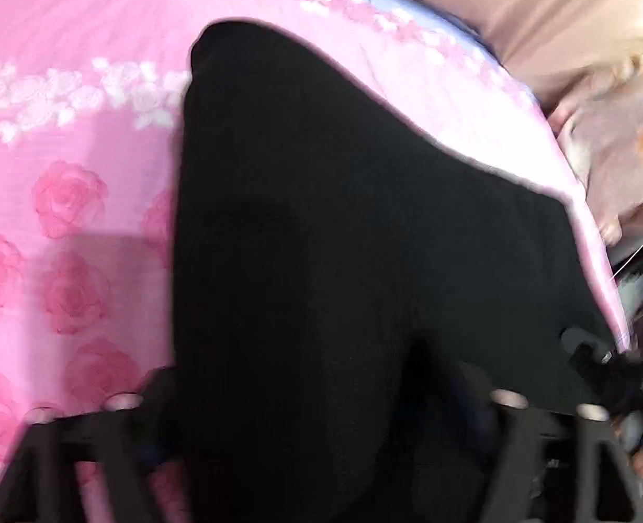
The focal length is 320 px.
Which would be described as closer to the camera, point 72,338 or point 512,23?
point 72,338

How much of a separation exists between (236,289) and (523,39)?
69.1 centimetres

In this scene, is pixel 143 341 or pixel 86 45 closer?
pixel 143 341

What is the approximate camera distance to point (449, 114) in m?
0.285

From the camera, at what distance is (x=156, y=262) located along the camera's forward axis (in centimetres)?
11.5

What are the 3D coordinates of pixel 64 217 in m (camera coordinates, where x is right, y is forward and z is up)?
(-0.105, 0.100, 0.017)

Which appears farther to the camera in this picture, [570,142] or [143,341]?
[570,142]

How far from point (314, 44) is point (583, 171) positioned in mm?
637

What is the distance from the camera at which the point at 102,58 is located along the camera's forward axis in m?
0.134

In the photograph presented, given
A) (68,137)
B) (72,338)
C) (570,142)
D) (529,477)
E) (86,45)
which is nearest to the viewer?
(529,477)

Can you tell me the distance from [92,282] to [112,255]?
0.014 m

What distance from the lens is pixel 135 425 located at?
0.061 metres

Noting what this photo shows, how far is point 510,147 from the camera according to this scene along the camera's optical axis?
337 mm

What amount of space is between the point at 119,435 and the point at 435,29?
1.952ft

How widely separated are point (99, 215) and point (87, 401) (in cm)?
7.4

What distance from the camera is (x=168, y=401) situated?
0.072 metres

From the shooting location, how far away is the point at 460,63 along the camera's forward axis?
390mm

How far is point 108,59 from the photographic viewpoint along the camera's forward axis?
13.5 centimetres

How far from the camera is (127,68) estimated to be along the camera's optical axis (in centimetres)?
14.0

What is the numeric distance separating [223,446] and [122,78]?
18.7 cm

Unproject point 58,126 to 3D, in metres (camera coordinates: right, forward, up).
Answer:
(-0.130, 0.109, 0.065)

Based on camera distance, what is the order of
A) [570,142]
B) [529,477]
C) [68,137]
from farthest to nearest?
[570,142] → [68,137] → [529,477]

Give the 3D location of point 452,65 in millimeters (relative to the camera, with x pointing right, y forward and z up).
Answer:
(189, 368, 275)
